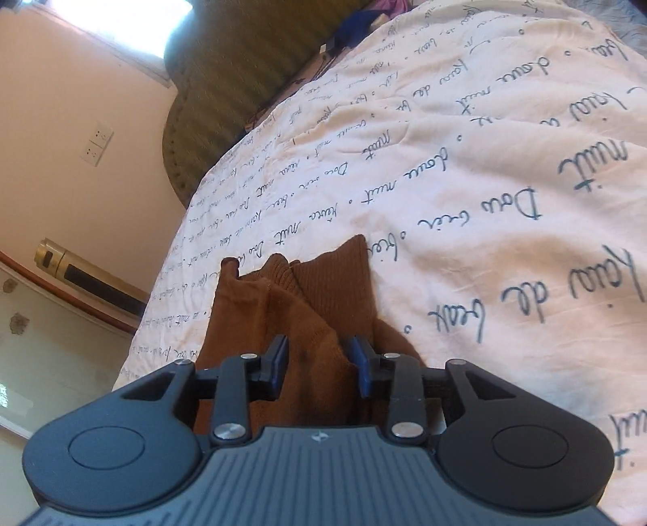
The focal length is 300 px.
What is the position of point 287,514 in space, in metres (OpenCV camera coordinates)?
(-0.005, 0.038, 0.036)

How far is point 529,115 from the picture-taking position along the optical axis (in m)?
0.134

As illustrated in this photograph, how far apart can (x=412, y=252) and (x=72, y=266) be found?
4.226ft

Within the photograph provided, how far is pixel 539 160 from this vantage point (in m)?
0.122

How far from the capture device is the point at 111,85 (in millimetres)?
850

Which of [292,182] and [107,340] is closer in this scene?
[292,182]

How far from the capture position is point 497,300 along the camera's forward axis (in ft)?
0.412

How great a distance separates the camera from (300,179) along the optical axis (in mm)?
385

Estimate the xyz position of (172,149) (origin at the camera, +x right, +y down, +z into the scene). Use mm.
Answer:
(-597, -493, 1044)

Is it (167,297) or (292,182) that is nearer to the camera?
(292,182)

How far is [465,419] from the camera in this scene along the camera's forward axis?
57 mm

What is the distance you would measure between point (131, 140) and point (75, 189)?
1.117 feet

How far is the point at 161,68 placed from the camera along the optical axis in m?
0.901

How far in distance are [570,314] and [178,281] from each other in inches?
24.58

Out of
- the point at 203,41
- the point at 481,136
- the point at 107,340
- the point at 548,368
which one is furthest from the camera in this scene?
the point at 107,340

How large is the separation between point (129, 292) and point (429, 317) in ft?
4.158

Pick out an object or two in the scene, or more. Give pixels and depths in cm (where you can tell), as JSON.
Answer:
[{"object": "padded olive headboard", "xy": [250, 73], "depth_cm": 99.6}, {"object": "brown garment", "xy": [307, 292]}, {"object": "white cover", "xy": [505, 181], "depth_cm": 14.7}]

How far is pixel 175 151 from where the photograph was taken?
1.051m
